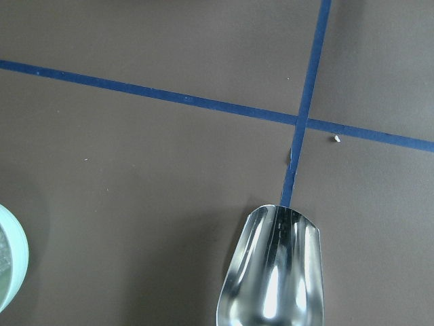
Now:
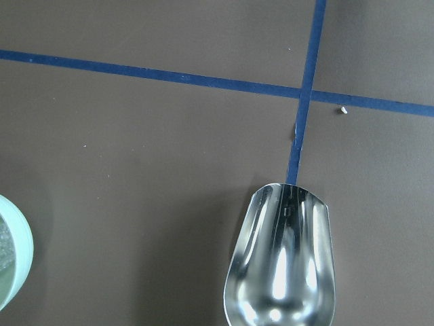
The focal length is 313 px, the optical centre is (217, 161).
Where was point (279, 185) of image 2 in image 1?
[274, 206]
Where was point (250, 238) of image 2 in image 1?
[244, 257]
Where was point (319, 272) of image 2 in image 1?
[309, 292]
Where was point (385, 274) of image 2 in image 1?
[371, 296]
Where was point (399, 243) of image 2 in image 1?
[385, 267]
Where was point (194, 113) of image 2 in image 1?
[195, 133]
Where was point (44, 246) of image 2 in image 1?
[38, 256]
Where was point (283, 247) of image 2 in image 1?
[275, 267]
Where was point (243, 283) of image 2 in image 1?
[235, 301]
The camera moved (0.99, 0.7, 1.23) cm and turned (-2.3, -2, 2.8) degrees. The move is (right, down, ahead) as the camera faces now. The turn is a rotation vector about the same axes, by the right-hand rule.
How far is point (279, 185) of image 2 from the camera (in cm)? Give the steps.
Match in image 1: (274, 206)
Lens distortion: small
Without the rotation = (274, 206) rotated by (2.3, 2, -2.8) degrees = (287, 190)
Disparity in x = 287 - 279 = 8 px, too small to triangulate
Depth: about 30.1 cm
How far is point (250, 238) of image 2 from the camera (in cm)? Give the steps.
Match in image 1: (244, 257)
Lens distortion: small
Without the rotation = (244, 257) rotated by (2.3, 2, -2.8) degrees = (259, 242)
Disparity in x = 259 - 250 = 9 px, too small to triangulate
Depth: about 29.1 cm
